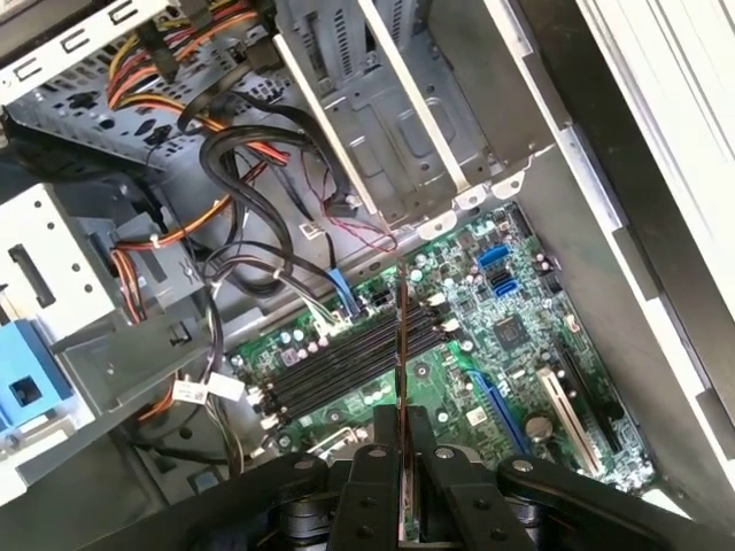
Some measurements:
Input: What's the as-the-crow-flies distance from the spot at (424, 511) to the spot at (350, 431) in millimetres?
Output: The direct distance between the spot at (424, 511) and the spot at (350, 431) works out to 243 mm.
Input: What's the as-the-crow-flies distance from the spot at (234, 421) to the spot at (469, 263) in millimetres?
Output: The direct distance between the spot at (234, 421) and the spot at (469, 263) works out to 219 mm.
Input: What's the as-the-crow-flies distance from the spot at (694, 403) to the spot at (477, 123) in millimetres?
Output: The direct distance between the spot at (694, 403) and the spot at (477, 123) works out to 231 mm.
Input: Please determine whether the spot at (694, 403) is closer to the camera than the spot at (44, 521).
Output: yes
